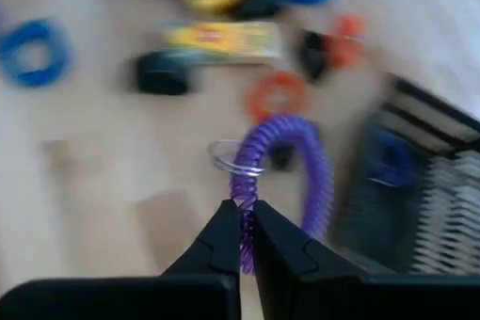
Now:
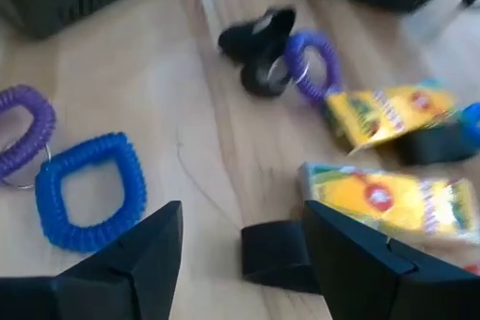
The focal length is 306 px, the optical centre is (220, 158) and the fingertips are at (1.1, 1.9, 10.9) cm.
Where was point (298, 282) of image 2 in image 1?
[166, 86]
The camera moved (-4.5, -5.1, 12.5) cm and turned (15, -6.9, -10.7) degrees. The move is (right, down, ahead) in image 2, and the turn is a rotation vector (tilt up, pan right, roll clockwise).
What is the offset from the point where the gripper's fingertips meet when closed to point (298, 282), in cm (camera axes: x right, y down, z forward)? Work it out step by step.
In image 1: (166, 86)
Lens distortion: small
With the camera's turn undone = (166, 86) rotated by (-15, 6.9, 10.7) degrees = (211, 162)
Disparity in y = 162 − 282 = -120 px
Pixels from centre = 162 − 158 = 4 px
Depth = (focal length × move down − pixels from centre × move ahead) ÷ disparity = (306 × (-5.1) − 4 × 12.5) ÷ (-120) = (-1560.6 − 50) ÷ (-120) = -1610.6 ÷ (-120) = 13.4 cm
Right of the camera = (x − centre x) × depth ÷ focal length = (298 − 220) × 13.4 ÷ 306 = 3.4 cm
Down from the camera = (y − centre y) × depth ÷ focal length = (282 − 158) × 13.4 ÷ 306 = 5.4 cm
Offset = (right, down, depth) − fingertips = (3.4, 5.4, 13.4) − (1.1, 1.9, 10.9) = (2.3, 3.5, 2.5) cm
Would the fingertips close on that exact spot? no
